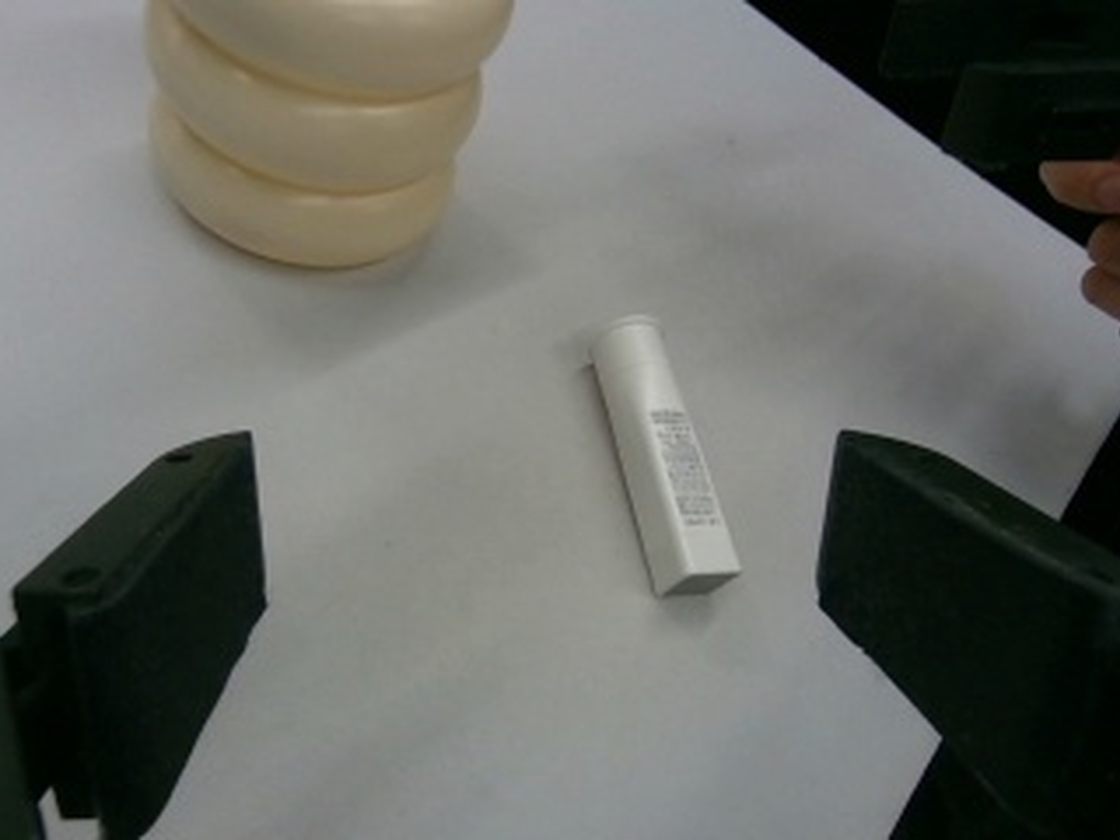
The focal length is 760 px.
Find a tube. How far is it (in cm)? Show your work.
Location: (663, 449)
Edge pixels: (611, 322), (702, 594)
Size in pixels = sqrt((702 - 611)^2 + (594 - 322)^2) = 287 px
Actual size ≈ 9.2 cm
Depth = focal length * actual size / size in pixels = 760 * 9.2 / 287 = 24.4 cm
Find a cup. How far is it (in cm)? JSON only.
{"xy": [320, 124], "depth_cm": 20.7}
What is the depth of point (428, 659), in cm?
19.5
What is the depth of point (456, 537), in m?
0.218
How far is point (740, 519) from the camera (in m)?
0.253
